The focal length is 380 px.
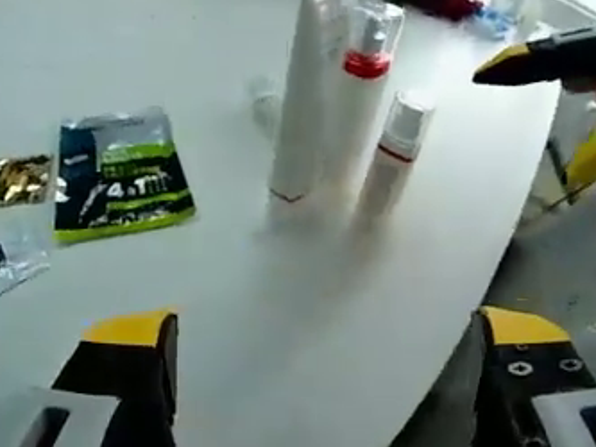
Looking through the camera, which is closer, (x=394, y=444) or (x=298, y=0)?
(x=394, y=444)

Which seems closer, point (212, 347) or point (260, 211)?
point (212, 347)

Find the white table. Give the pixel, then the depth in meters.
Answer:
(13, 38), 0.447 meters

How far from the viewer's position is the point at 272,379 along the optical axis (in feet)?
0.726

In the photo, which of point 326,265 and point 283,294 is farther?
point 326,265

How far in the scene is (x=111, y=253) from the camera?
257 millimetres

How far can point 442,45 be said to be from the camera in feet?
2.294

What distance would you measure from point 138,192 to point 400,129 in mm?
213

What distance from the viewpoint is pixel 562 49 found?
0.193 meters

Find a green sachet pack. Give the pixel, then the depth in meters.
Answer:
(120, 176), 0.304 meters

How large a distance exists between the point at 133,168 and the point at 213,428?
0.735 ft

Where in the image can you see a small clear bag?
(9, 260)

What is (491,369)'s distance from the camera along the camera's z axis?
0.079m

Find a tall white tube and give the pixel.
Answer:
(303,90)

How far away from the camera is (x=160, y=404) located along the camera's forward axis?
0.242 feet

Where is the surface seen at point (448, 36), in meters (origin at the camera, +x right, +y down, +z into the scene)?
(0.353, -0.426, 0.756)

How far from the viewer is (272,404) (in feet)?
0.689

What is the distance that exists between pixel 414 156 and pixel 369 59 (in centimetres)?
7.6

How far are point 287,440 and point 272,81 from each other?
408mm

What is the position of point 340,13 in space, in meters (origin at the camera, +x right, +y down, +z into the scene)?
(0.024, -0.121, 0.194)

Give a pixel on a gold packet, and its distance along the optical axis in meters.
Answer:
(17, 181), 0.274 meters

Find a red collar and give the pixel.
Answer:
(364, 72)

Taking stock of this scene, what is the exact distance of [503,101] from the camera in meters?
0.554
